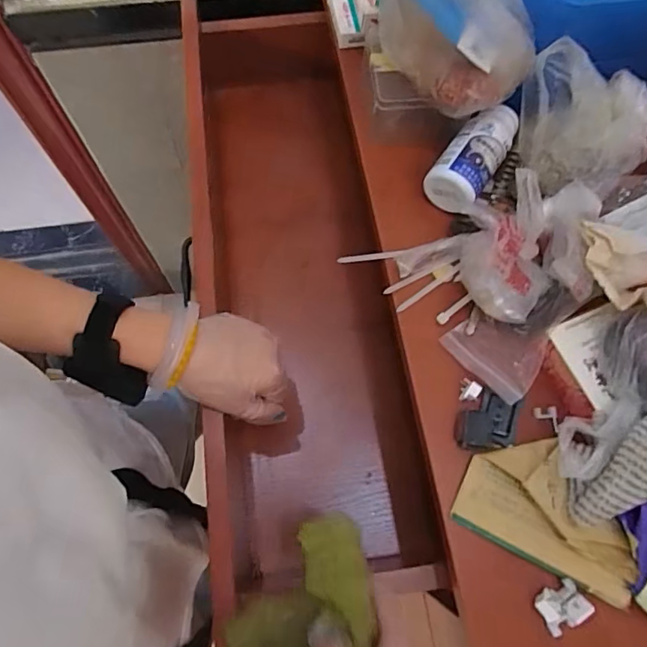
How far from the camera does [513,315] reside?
1.336ft

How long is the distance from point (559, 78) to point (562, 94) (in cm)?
1.5

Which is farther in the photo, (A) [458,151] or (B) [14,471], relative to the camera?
(A) [458,151]

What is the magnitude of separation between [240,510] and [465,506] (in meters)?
0.25

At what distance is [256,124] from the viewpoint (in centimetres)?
70.1

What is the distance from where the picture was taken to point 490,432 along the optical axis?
41.2 centimetres

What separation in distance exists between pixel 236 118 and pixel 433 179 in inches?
14.50

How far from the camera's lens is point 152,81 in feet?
2.35

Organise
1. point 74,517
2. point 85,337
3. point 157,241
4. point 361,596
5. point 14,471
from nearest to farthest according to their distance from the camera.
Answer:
point 14,471 → point 74,517 → point 361,596 → point 85,337 → point 157,241

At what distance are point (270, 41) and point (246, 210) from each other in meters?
0.23

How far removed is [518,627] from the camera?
0.38m

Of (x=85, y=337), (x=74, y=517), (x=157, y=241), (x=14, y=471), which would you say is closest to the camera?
(x=14, y=471)

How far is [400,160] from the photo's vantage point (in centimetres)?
50.6

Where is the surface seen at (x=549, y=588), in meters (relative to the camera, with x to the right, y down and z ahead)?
(0.163, 0.191, 0.384)

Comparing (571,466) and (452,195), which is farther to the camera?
(452,195)

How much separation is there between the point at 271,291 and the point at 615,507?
0.42 m

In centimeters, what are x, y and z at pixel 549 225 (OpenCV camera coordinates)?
(18.8, -8.4, 42.5)

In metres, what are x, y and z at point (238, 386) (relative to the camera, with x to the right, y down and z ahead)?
(-0.071, 0.050, 0.415)

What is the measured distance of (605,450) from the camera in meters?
0.36

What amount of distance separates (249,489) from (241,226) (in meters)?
0.33

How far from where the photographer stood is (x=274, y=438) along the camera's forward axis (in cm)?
57.1

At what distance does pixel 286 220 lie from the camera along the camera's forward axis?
2.175ft

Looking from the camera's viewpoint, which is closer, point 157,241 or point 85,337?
point 85,337
